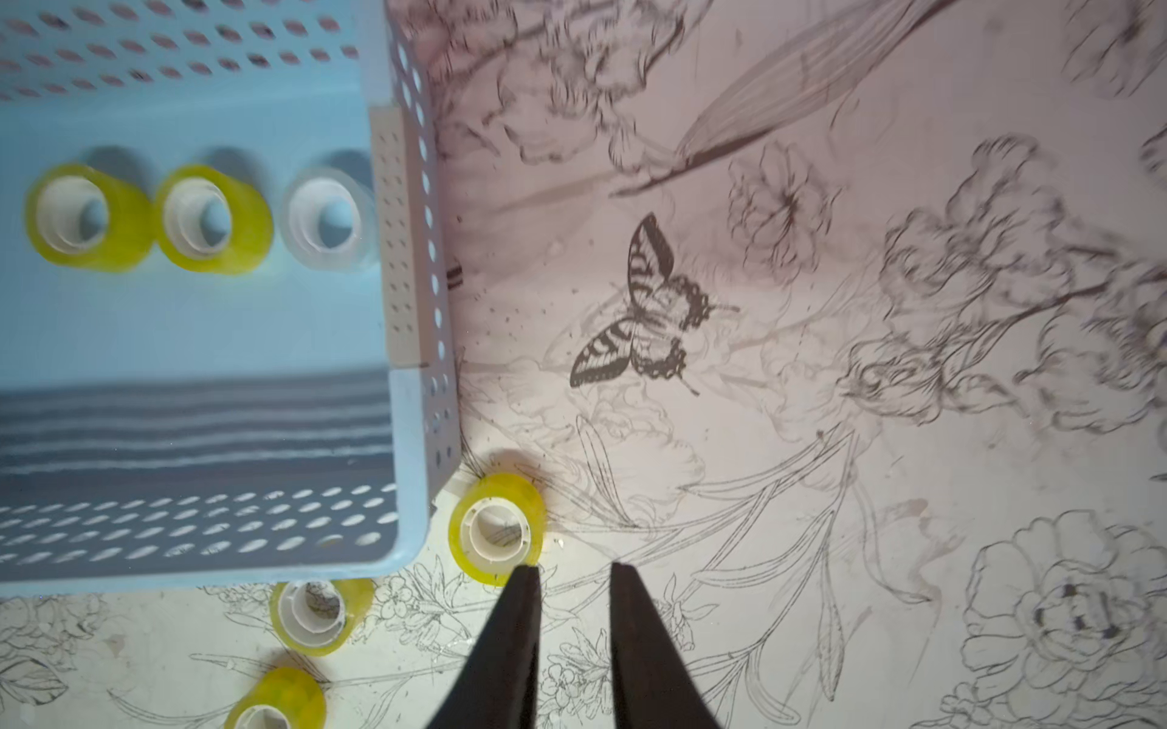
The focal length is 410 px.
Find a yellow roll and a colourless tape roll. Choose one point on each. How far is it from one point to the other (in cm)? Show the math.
Yellow roll: pixel (196, 186), depth ≈ 20.3 cm
Colourless tape roll: pixel (322, 188), depth ≈ 20.4 cm
Gap across the image ≈ 6.3 cm
Depth gap = 20.4 - 20.3 = 0.1 cm
Distance = √(gap across the image² + depth gap²) = √(6.3² + 0.1²) = 6.3 cm
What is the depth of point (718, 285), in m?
0.211
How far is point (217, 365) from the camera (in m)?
0.224
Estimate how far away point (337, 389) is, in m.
0.221
